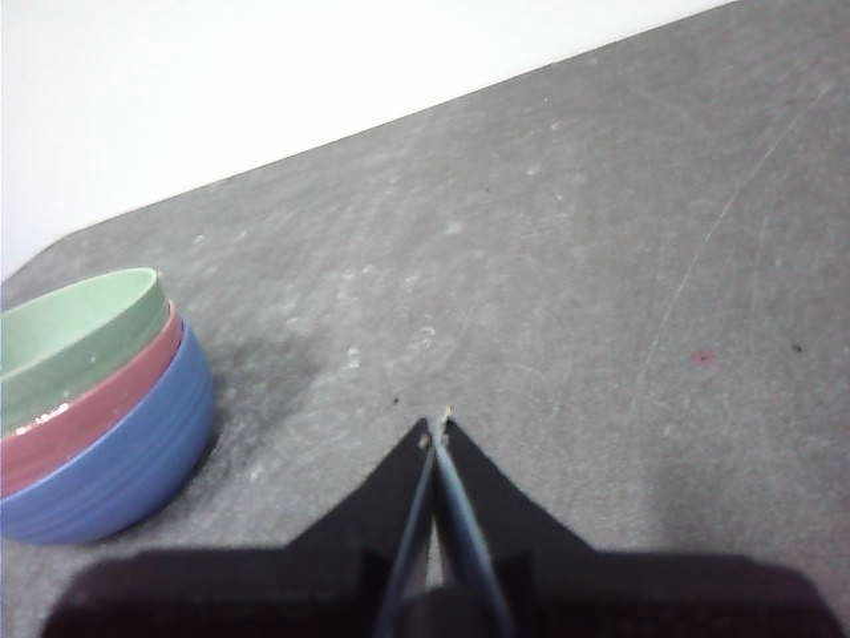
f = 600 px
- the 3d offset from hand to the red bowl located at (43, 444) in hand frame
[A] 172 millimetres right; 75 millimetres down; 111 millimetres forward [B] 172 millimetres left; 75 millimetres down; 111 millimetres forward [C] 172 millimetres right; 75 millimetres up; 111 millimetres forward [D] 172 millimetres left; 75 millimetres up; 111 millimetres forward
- B
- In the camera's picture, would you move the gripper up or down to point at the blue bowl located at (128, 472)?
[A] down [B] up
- A
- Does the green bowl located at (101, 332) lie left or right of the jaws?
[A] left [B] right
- A
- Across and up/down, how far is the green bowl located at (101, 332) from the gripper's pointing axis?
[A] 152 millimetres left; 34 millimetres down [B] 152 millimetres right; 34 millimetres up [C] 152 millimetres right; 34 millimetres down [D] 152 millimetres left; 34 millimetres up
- A
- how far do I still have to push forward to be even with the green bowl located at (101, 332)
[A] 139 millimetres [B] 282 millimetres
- A
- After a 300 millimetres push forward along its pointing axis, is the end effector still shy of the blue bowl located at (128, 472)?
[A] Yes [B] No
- B
